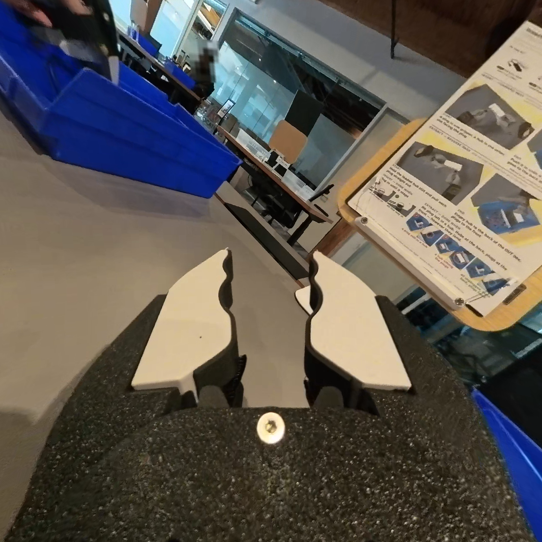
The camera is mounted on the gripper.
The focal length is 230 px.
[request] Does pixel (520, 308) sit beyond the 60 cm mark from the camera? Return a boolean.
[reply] False
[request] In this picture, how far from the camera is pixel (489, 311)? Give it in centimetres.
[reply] About 35.0 cm
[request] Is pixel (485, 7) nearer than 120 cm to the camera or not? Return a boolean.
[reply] False
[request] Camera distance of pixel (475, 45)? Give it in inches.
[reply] About 108.8 in
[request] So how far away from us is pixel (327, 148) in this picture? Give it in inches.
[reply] About 151.3 in
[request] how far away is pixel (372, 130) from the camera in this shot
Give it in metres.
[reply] About 3.520 m
